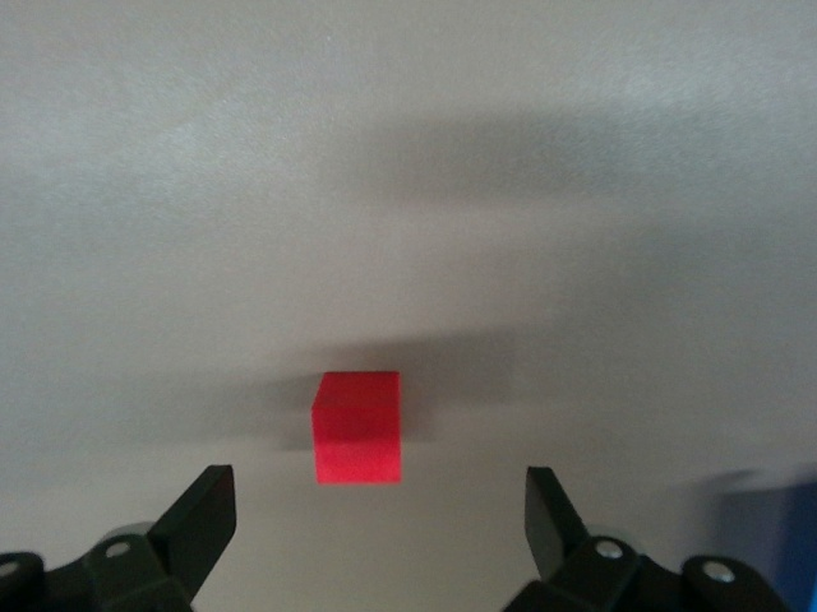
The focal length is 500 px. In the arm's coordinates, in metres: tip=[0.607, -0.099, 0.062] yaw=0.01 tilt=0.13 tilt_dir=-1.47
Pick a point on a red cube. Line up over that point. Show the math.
Red cube: pixel (358, 429)
Where the gripper would land: (384, 458)
Offset right in the image ~ -0.010 m
Offset up in the image ~ 0.012 m
Image right, in the arm's axes = (cos(yaw), sin(yaw)) = (cos(0.01), sin(0.01)) = (1.000, 0.010)
Image up, in the arm's axes = (-sin(yaw), cos(yaw)) = (-0.010, 1.000)
Move = offset right * image right + offset up * image up = -0.010 * (1.000, 0.010) + 0.012 * (-0.010, 1.000) = (-0.010, 0.012) m
New position = tip + move = (0.607, -0.099) + (-0.010, 0.012) = (0.597, -0.087) m
Distance to move = sqrt((-0.010)**2 + 0.012**2) = 0.016 m
Lined up to begin with (within 0.02 m)? 0.016 < 0.02, so yes
